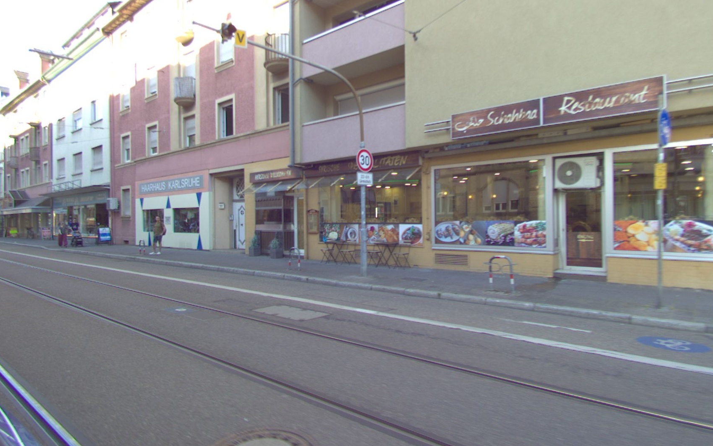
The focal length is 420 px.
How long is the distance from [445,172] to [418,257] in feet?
8.40

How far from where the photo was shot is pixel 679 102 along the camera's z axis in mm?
7770

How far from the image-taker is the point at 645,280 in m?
8.85

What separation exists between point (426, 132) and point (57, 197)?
34.7 m

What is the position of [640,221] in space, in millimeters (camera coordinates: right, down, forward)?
(5862, -39, 8890)

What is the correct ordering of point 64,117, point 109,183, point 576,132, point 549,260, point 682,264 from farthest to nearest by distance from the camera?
point 64,117, point 109,183, point 549,260, point 576,132, point 682,264

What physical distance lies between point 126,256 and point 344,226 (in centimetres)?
1089

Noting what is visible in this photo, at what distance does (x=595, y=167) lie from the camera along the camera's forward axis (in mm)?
9441

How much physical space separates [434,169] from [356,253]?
3.78 m

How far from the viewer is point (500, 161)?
10.6 meters

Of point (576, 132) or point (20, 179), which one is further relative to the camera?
point (20, 179)

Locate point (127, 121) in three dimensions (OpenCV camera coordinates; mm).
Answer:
(-14043, -6014, 25252)

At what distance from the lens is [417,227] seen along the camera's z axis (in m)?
12.2

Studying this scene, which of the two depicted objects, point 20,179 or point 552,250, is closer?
point 552,250

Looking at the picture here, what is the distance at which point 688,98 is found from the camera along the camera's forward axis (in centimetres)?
774

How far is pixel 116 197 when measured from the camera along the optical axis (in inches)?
1044

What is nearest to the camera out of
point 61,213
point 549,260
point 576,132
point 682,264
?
point 682,264

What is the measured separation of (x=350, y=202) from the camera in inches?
732

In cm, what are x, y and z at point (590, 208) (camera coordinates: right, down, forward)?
(796, -49, 1460)

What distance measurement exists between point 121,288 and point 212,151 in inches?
423

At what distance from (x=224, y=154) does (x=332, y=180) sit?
6793 mm

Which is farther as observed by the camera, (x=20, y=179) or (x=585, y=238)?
(x=20, y=179)

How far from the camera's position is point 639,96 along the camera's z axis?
8.04 meters
